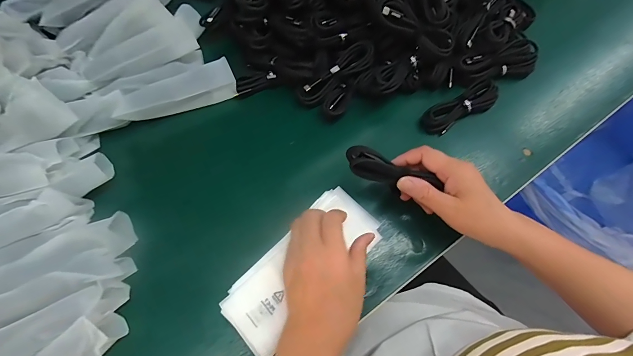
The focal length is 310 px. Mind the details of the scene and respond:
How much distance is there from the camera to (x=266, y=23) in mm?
407

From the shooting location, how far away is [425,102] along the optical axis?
44.0cm

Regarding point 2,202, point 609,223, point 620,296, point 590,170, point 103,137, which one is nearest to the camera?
point 620,296

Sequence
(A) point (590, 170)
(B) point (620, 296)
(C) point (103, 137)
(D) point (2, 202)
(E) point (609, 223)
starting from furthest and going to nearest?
(A) point (590, 170)
(E) point (609, 223)
(C) point (103, 137)
(D) point (2, 202)
(B) point (620, 296)

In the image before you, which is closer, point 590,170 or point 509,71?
point 509,71

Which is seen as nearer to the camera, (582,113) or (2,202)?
(2,202)

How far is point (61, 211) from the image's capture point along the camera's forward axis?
0.346 metres

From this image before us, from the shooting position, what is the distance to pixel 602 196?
1.115 metres

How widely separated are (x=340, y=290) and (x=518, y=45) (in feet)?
1.341

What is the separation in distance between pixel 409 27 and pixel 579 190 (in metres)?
1.178

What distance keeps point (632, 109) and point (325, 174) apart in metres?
1.324

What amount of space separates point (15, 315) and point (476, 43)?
0.619 m

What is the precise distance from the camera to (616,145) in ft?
3.814

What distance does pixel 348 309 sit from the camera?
27.4 centimetres

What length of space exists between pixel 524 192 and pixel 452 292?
72.3cm

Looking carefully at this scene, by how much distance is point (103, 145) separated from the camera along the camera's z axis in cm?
40.3

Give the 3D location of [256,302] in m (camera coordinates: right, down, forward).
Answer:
(-0.064, 0.133, 0.334)

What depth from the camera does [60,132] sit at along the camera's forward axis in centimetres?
36.0

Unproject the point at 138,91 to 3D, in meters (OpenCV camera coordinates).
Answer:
(-0.227, -0.111, 0.397)

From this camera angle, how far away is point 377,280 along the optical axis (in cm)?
34.7

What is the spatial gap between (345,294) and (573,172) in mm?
1311

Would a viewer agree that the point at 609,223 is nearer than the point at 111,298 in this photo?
No

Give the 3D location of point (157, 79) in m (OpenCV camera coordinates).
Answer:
(-0.216, -0.134, 0.424)
